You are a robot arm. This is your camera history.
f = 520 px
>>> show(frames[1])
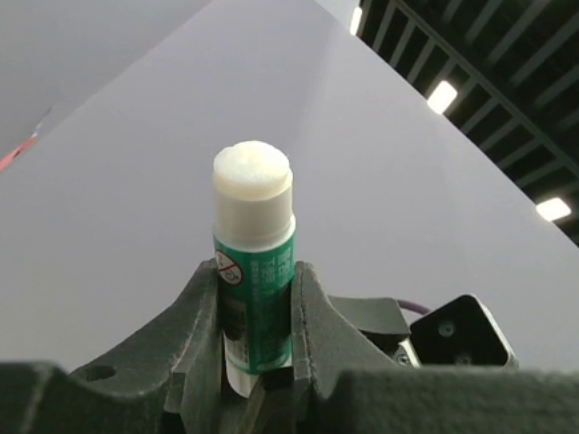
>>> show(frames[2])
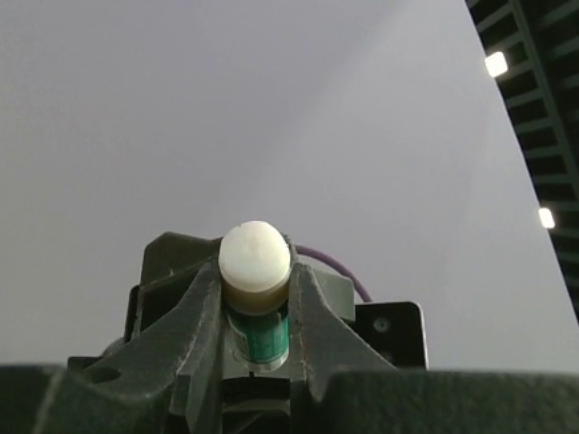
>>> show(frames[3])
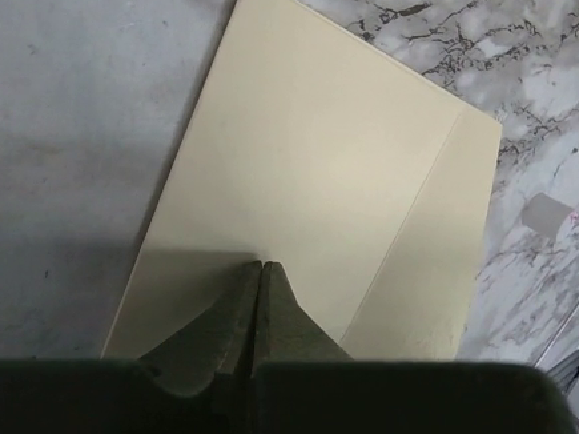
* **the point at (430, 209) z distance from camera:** 0.193 metres
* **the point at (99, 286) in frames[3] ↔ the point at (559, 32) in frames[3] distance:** 0.200 metres
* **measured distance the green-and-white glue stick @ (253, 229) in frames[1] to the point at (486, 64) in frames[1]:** 2.720 metres
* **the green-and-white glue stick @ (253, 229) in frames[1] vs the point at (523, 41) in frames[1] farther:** the point at (523, 41) in frames[1]
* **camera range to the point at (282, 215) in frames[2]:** 0.837 metres
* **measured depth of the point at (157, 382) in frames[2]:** 0.066 metres
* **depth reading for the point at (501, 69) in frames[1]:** 2.543 metres
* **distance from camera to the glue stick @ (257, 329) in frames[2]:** 0.143 metres
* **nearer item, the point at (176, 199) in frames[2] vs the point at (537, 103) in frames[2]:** the point at (176, 199) in frames[2]
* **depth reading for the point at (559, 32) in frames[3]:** 0.210 metres
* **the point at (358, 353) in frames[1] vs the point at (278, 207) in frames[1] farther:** the point at (278, 207) in frames[1]
